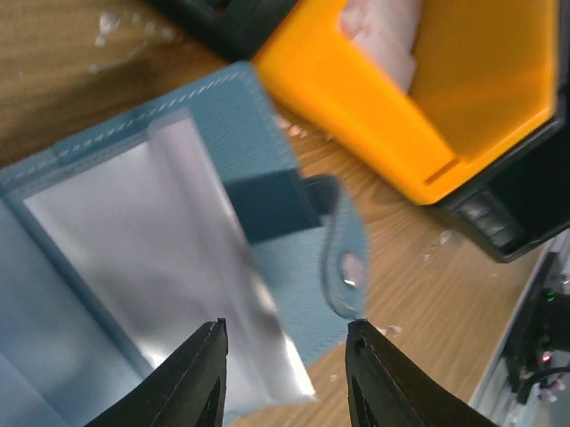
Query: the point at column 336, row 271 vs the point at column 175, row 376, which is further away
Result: The point at column 336, row 271
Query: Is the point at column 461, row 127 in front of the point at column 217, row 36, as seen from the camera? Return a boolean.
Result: False
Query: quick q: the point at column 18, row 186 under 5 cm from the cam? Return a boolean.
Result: False
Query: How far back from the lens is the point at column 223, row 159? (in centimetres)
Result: Approximately 10.3 cm
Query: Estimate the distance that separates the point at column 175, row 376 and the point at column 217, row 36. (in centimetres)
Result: Approximately 9.0 cm
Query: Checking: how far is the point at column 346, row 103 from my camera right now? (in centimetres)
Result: Approximately 12.5 cm
